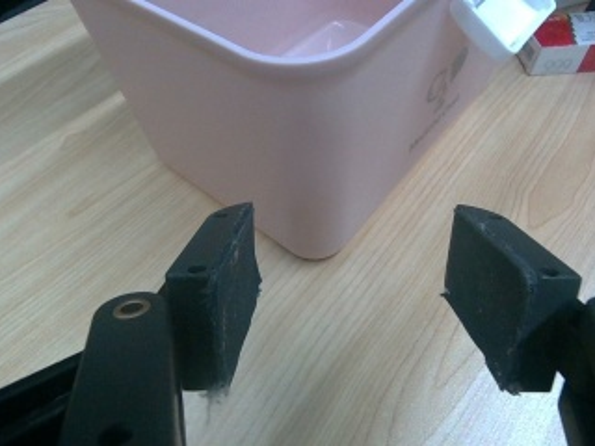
The surface at [341, 281] has a depth from the camera of 21 cm.
Relative to the camera, the surface at [71, 314] sits at a depth of 21 cm.
Looking through the camera, the surface at [192, 424] is about 18 cm away.
The vector from the surface at [270, 229] to the surface at [222, 417] has a length of 9 cm.
Along the camera's viewing axis, the surface at [560, 160] is 25 cm out.
From the lens, the surface at [270, 229] is about 22 cm away.
